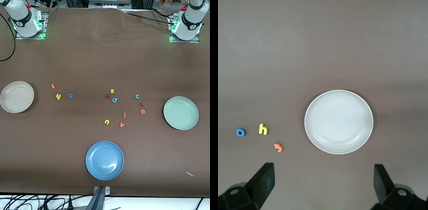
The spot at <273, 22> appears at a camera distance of 17.8 inches.
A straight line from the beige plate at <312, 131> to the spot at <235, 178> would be 12.9 inches long.
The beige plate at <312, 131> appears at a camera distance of 20.2 inches.
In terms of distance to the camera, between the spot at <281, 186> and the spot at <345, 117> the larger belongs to the spot at <281, 186>.
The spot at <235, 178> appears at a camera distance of 23.6 inches.
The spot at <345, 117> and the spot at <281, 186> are 13.3 inches apart.
